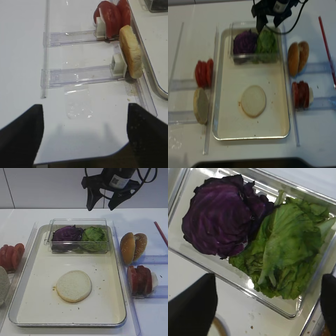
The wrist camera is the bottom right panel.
How wide is the cabbage @ (218,222), for grasping purposes, in inches? Tell me briefly. About 3.7 in.
What's the z-distance of the cabbage @ (218,222) from the camera, in inches? Answer in a sentence. The depth is 8.9 in.
